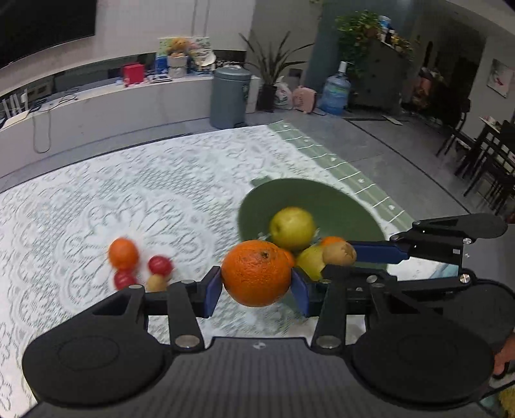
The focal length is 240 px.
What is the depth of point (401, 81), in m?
2.62
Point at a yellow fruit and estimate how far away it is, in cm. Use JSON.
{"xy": [292, 227], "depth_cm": 31.6}
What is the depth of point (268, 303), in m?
0.14
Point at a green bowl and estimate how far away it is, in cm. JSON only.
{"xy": [337, 213], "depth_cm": 36.0}
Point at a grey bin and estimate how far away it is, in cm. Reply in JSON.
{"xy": [229, 95], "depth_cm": 139.2}
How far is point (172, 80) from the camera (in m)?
1.34
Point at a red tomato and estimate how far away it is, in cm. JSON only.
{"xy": [124, 277], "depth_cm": 24.5}
